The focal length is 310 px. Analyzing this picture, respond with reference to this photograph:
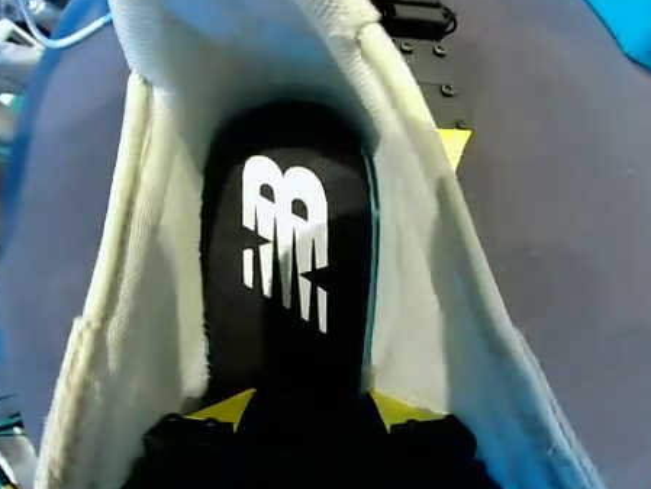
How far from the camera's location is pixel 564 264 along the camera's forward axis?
120mm

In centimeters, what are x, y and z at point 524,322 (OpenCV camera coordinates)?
(9.5, 3.4, 12.0)

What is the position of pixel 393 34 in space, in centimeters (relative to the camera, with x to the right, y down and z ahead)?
(2.8, -8.5, 9.9)

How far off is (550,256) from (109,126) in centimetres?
27.9

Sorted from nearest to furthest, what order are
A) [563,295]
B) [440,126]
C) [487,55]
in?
[440,126] < [563,295] < [487,55]

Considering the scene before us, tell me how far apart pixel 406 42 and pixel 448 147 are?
47 mm

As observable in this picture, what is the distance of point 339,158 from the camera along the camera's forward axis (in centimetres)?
9.9

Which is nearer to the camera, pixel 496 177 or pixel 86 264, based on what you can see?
pixel 496 177

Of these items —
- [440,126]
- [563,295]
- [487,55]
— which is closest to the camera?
[440,126]

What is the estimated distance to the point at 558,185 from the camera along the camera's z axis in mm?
125

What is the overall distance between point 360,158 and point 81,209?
18.5 centimetres

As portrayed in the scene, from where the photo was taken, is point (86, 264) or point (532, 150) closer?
point (532, 150)

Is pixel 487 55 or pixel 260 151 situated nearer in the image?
pixel 260 151

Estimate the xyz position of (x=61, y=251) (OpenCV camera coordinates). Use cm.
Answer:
(-18.7, -0.2, 15.8)

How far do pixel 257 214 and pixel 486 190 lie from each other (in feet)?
0.344

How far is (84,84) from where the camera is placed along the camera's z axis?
178mm

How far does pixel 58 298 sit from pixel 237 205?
0.576ft

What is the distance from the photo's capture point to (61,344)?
150 mm

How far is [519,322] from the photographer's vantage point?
12.0cm

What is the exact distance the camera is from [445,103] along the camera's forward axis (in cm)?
9.5

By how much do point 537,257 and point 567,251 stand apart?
22 millimetres

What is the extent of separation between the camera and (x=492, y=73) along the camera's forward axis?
137 mm

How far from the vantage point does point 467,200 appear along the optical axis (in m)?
0.131
